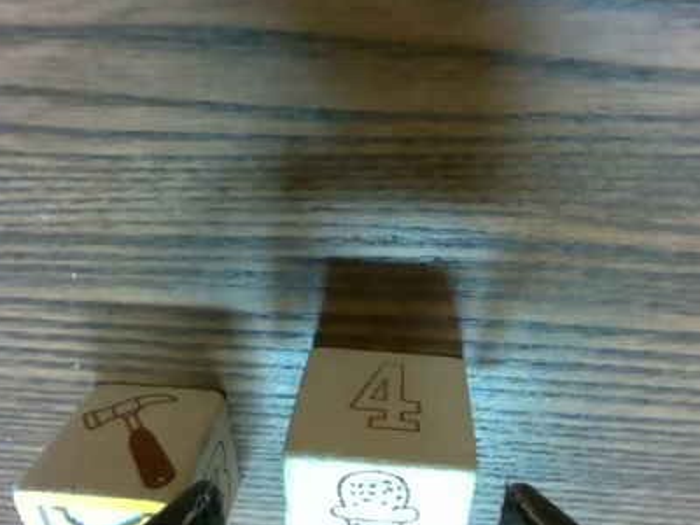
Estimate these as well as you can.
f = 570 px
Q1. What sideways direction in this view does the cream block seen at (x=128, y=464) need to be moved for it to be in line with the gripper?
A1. right

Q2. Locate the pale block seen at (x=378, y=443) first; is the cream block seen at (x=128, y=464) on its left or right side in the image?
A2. left

